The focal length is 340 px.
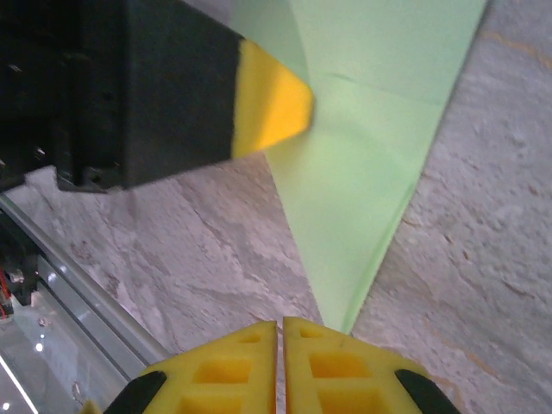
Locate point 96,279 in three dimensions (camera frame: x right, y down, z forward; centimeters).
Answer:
(-13.7, 5.5, 25.2)

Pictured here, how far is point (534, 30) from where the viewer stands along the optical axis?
8.9 centimetres

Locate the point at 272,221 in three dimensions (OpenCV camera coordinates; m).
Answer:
(-0.002, 0.006, 0.149)

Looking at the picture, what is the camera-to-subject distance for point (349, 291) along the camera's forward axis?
0.431 ft

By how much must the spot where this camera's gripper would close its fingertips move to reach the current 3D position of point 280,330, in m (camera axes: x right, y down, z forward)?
(0.001, 0.021, 0.059)

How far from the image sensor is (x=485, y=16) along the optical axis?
0.095 meters

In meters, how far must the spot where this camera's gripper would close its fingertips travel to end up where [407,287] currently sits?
0.052

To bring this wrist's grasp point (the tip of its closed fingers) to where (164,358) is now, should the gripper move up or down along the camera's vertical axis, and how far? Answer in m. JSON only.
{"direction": "down", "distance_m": 0.061}

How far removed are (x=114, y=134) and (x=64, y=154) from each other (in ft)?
0.051

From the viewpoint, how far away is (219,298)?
175 mm

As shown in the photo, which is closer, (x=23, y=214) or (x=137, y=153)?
(x=137, y=153)

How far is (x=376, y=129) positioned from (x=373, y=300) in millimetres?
63

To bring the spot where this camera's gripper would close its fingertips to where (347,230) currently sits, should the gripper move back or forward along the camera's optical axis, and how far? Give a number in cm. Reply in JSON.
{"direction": "forward", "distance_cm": 3.5}

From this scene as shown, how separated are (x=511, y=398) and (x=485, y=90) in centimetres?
9.5

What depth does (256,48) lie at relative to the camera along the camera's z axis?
0.098 metres

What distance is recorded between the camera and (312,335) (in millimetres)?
80

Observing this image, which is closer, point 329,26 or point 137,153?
point 137,153

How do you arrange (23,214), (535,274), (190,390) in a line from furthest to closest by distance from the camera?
(23,214) > (535,274) > (190,390)

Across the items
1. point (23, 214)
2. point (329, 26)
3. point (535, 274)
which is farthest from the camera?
point (23, 214)

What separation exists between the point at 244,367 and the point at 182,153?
62 millimetres

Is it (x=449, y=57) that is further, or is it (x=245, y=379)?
(x=449, y=57)

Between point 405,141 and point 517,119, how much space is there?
0.031 metres

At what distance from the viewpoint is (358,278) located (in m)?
0.128

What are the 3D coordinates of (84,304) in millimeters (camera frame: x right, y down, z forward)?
(-158, 79, 273)

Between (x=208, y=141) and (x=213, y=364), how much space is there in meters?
0.062

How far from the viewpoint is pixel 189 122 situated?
0.323 ft

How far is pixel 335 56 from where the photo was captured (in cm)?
12.2
